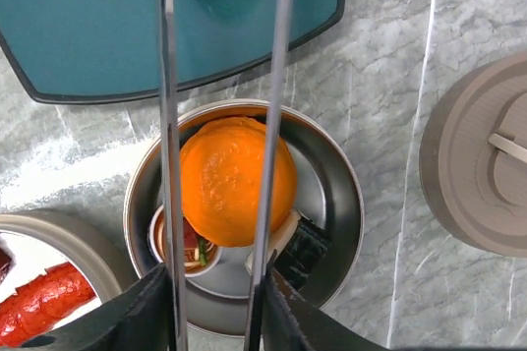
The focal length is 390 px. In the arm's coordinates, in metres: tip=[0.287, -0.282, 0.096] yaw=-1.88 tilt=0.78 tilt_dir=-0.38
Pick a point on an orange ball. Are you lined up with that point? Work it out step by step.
Orange ball: pixel (221, 157)
Going straight down, the gripper lands at: (215, 248)
Error right in the image ≈ 0.002 m
Error up in the image ≈ 0.046 m
Image right, in the arm's axes = (cos(yaw), sin(yaw)) = (cos(-1.88), sin(-1.88)) = (-0.304, -0.953)
Image up, in the arm's axes = (-sin(yaw), cos(yaw)) = (0.953, -0.304)
Move = error right × image right + error up × image up = 0.002 × (-0.304, -0.953) + 0.046 × (0.953, -0.304) = (0.043, -0.016) m
Goal = tip + move = (0.287, -0.282) + (0.043, -0.016) = (0.330, -0.298) m
Distance to move = √(0.043² + (-0.016)²) = 0.046 m
Lined up (within 0.02 m)? 0.046 ≥ 0.02, so no
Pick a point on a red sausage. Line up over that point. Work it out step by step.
Red sausage: pixel (40, 303)
Going straight down, the gripper lands at: (215, 248)
Error right in the image ≈ -0.091 m
Error up in the image ≈ -0.028 m
Image right, in the arm's axes = (cos(yaw), sin(yaw)) = (cos(-1.88), sin(-1.88)) = (-0.304, -0.953)
Image up, in the arm's axes = (-sin(yaw), cos(yaw)) = (0.953, -0.304)
Move = error right × image right + error up × image up = -0.091 × (-0.304, -0.953) + (-0.028) × (0.953, -0.304) = (0.001, 0.095) m
Goal = tip + move = (0.287, -0.282) + (0.001, 0.095) = (0.288, -0.187) m
Distance to move = √(0.001² + 0.095²) = 0.095 m
Lined up before the move (within 0.02 m)? 0.095 ≥ 0.02, so no
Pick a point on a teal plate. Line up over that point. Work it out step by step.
Teal plate: pixel (80, 46)
Going straight down, the gripper lands at: (215, 248)
Error right in the image ≈ -0.070 m
Error up in the image ≈ 0.106 m
Image right, in the arm's axes = (cos(yaw), sin(yaw)) = (cos(-1.88), sin(-1.88)) = (-0.304, -0.953)
Image up, in the arm's axes = (-sin(yaw), cos(yaw)) = (0.953, -0.304)
Move = error right × image right + error up × image up = -0.070 × (-0.304, -0.953) + 0.106 × (0.953, -0.304) = (0.122, 0.034) m
Goal = tip + move = (0.287, -0.282) + (0.122, 0.034) = (0.409, -0.248) m
Distance to move = √(0.122² + 0.034²) = 0.127 m
Lined up before the move (within 0.02 m)? 0.127 ≥ 0.02, so no
